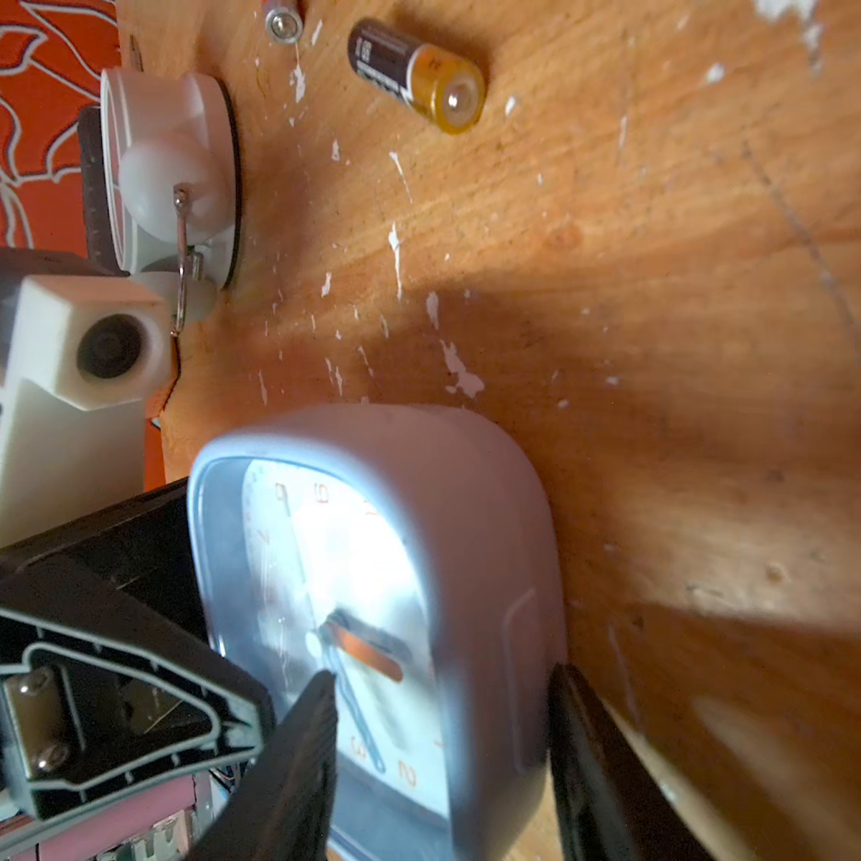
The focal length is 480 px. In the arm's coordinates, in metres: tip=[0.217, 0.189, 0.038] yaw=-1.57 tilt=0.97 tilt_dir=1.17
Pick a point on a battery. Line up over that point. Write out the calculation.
Battery: at (408, 67)
Spot straight below the gripper: (547, 645)
Error right in the picture ~ -0.033 m
Error up in the picture ~ 0.122 m
Picture right, in the arm's axes = (cos(yaw), sin(yaw)) = (cos(-1.57), sin(-1.57)) = (0.001, -1.000)
Picture up, in the arm's axes = (-sin(yaw), cos(yaw)) = (1.000, 0.001)
Move = error right * picture right + error up * picture up = -0.033 * (0.001, -1.000) + 0.122 * (1.000, 0.001) = (0.122, 0.033) m
Goal = tip + move = (0.217, 0.189) + (0.122, 0.033) = (0.339, 0.222) m
Length of the move = sqrt(0.122**2 + 0.033**2) = 0.126 m
Lined up before moving (within 0.02 m)? 0.126 >= 0.02, so no
